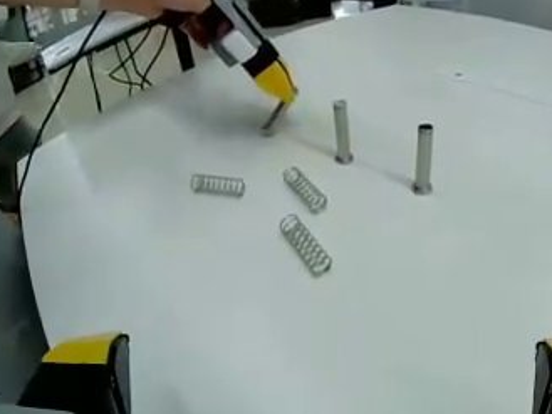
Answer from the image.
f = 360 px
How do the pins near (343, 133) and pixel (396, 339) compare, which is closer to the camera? pixel (396, 339)
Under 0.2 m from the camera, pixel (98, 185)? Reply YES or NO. NO
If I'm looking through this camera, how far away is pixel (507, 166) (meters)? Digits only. 0.273
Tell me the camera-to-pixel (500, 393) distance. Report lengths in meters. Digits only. 0.137
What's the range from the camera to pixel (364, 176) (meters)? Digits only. 0.300
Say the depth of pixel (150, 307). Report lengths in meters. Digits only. 0.228
